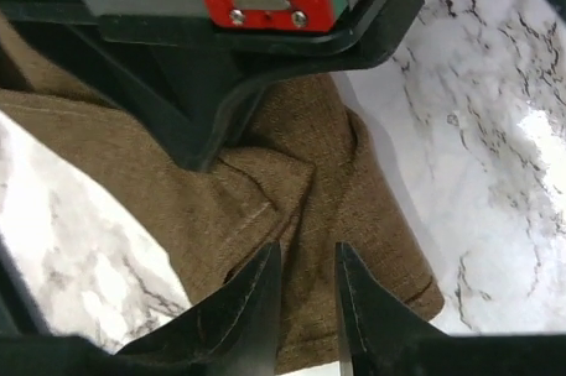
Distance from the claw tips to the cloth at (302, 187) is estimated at 29mm.
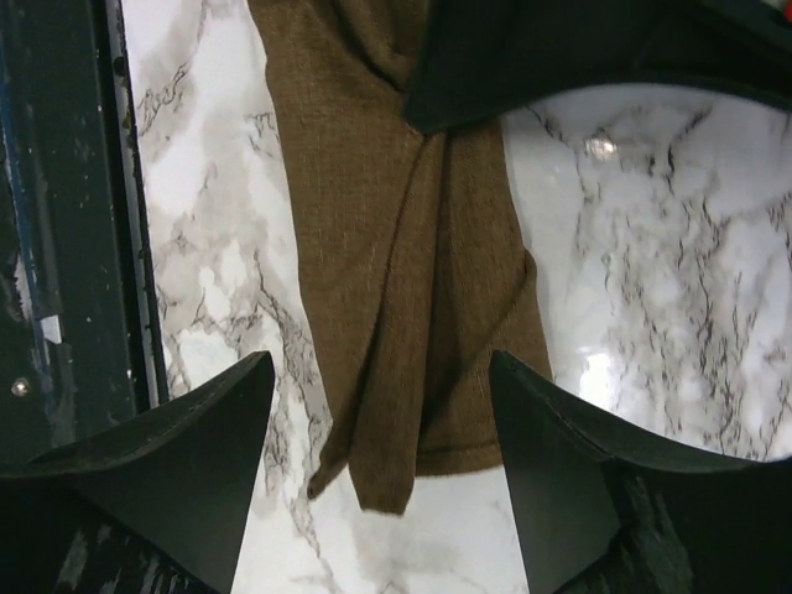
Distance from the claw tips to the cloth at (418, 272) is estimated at 49mm.
